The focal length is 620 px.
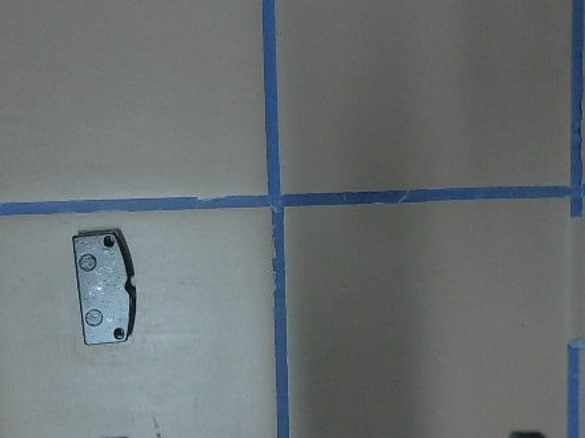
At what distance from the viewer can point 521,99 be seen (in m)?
0.502

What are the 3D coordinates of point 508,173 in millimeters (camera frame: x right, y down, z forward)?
(173, -36, 506)

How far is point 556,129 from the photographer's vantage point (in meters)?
0.505

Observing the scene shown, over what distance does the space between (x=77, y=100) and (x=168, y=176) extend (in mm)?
94

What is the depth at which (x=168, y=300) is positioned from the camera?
0.500 m

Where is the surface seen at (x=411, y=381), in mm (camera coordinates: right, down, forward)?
(98, 134, 513)

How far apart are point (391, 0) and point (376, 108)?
85mm

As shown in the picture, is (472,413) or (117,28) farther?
(472,413)

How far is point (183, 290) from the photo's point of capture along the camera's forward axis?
19.69 inches

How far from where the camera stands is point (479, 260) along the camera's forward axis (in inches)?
20.04

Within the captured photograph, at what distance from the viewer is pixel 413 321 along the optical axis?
0.510 m

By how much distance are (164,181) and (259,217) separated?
8.2 cm

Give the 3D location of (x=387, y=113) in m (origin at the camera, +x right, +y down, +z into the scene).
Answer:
(0.075, -0.084, 0.499)

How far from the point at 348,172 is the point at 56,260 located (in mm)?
247

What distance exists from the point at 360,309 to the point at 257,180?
0.442 ft

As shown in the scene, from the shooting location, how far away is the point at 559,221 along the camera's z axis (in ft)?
1.672

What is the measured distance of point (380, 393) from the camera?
0.512 metres

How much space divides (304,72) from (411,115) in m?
0.092

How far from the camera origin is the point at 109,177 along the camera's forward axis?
492mm
